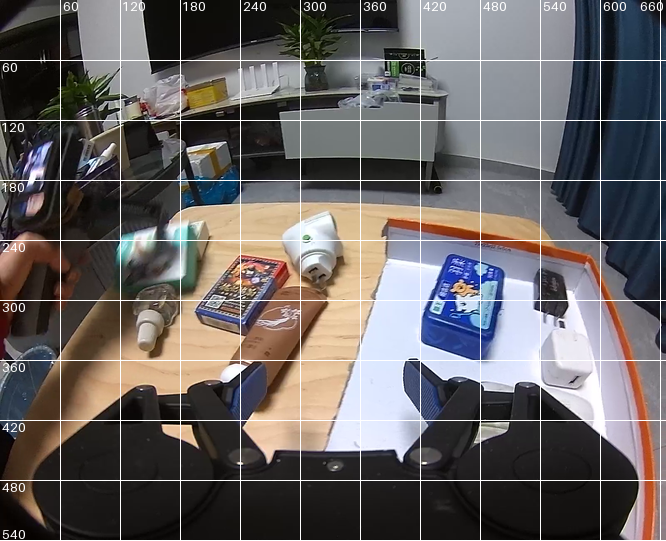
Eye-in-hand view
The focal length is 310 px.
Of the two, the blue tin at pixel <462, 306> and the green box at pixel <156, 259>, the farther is the green box.
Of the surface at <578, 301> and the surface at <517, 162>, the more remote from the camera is the surface at <517, 162>.
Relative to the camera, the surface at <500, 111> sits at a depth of 1252mm.
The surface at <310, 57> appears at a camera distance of 1079mm.
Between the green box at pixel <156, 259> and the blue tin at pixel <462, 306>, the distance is 298mm.
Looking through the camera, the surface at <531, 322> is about 247mm away.
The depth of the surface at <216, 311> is 265mm.
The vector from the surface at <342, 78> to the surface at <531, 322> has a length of 1575mm.
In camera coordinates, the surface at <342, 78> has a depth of 1334mm.
